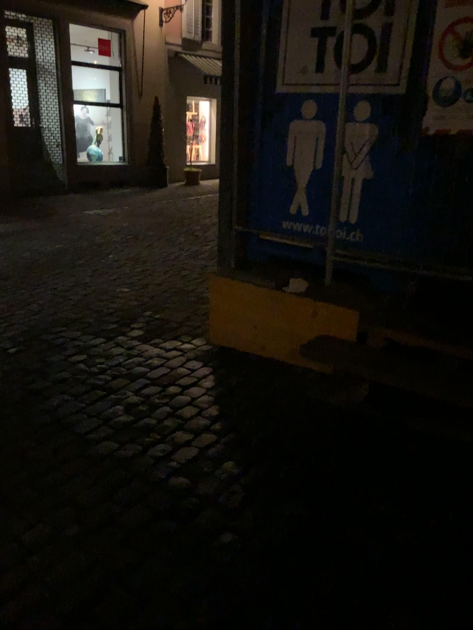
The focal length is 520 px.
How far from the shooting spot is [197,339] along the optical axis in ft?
12.1

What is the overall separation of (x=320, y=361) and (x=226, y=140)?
63.6 inches

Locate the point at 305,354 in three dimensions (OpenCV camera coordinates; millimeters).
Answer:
(371, 246, 2764)

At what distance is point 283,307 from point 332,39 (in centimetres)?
148

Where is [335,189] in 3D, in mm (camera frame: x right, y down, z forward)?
(560, -668, 2934)

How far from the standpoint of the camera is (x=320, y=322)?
3.00 m

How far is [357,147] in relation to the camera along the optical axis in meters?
2.79

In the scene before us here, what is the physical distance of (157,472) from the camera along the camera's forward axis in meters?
2.26

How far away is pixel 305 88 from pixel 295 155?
356 mm

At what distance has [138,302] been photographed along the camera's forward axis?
4.50 meters

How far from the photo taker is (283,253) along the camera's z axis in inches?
136

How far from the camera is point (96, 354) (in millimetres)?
3520

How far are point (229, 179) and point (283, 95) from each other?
721 millimetres

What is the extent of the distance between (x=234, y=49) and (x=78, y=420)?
2329 millimetres

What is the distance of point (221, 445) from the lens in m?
2.44

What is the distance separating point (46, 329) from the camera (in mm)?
3998

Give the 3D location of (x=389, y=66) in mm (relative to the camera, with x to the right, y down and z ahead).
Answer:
(759, -1195, 2576)
